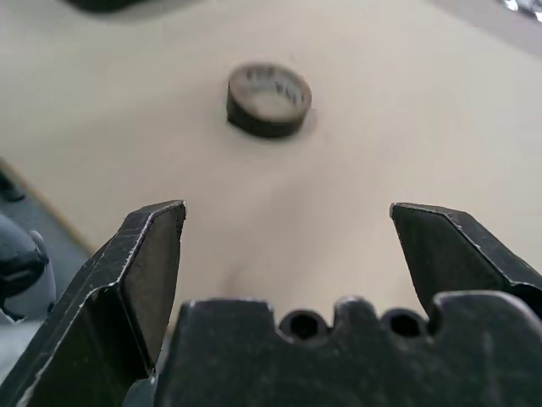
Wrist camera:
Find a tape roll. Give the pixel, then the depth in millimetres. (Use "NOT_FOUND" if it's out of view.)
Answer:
(270,98), 200 millimetres
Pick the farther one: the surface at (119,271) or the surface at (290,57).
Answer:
surface at (290,57)
